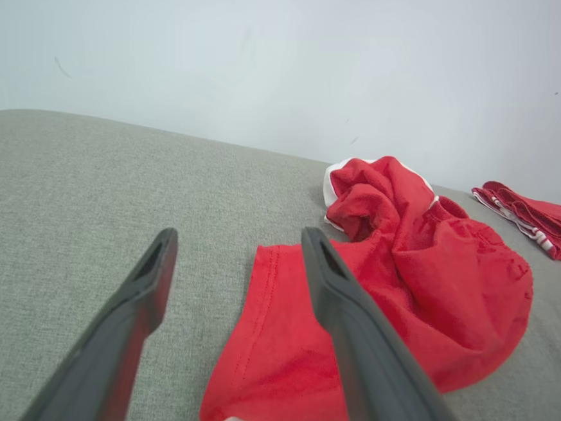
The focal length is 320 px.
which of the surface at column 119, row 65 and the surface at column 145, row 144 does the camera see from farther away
the surface at column 119, row 65
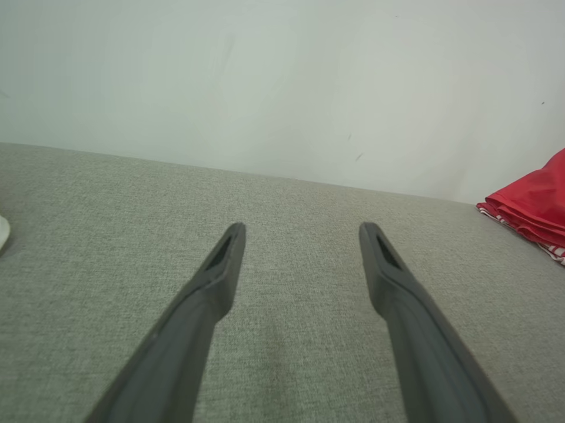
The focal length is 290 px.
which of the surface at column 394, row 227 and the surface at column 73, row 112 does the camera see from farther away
the surface at column 73, row 112
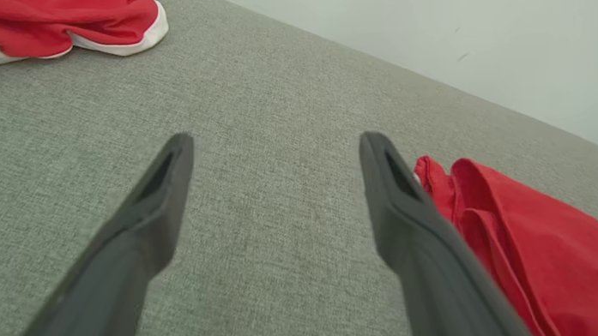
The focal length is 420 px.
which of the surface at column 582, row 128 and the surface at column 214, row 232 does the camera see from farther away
the surface at column 582, row 128
